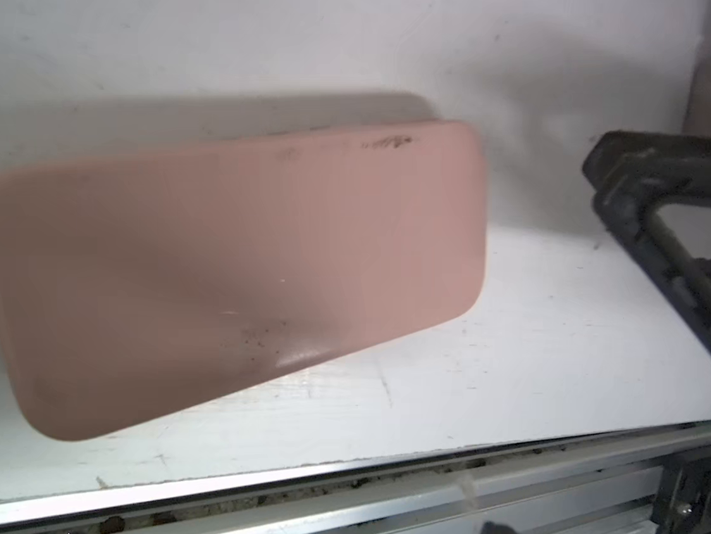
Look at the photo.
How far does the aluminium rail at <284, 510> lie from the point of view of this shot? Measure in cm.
18.0 cm.

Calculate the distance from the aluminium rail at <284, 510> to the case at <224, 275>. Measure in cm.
11.4 cm.

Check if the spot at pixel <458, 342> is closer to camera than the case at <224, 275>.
No.

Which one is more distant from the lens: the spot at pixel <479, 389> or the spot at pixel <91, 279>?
The spot at pixel <479, 389>.

